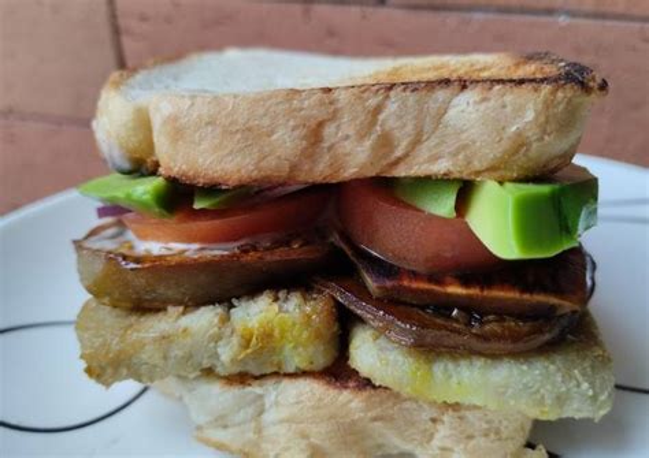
### Whats the length of the golden toasted crust at (358, 125)
Give it in cm. Round it.
11cm

### What's the spatial distance between the red tomato slice at (232, 219) and the green avocado slice at (533, 213)? Give it in cm. Round it.
8cm

### Camera distance of the green avocado slice at (533, 213)? Give it in cm. Round it.
25cm

